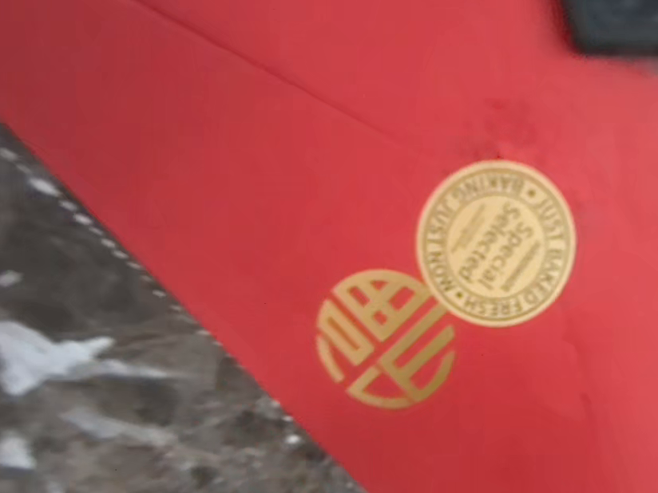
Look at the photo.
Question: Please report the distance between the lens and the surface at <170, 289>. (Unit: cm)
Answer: 11.1

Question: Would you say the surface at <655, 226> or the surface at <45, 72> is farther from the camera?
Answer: surface at <45, 72>

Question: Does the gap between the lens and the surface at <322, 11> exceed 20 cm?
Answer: no

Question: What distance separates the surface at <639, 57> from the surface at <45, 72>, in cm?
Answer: 10.1

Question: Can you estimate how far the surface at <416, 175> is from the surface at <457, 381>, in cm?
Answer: 3.6

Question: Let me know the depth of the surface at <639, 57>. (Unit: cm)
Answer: 7.4

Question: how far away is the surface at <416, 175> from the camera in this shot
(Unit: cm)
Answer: 9.2

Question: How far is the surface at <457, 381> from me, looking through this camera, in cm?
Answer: 9.6

